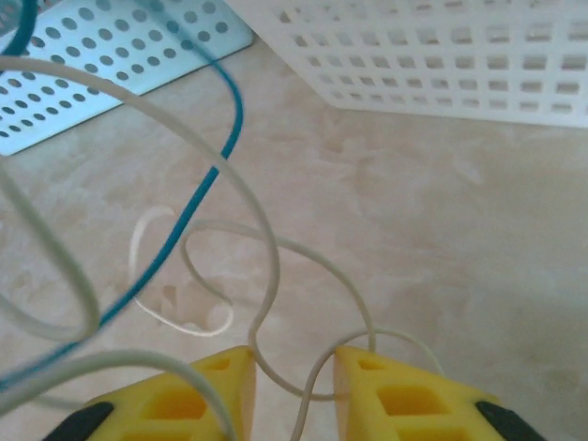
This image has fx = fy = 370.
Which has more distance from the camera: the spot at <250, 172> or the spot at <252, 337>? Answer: the spot at <250, 172>
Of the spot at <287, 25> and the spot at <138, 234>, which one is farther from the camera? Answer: the spot at <138, 234>
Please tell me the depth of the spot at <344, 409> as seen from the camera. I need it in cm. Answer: 7.8 cm
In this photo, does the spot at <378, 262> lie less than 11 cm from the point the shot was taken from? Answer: no
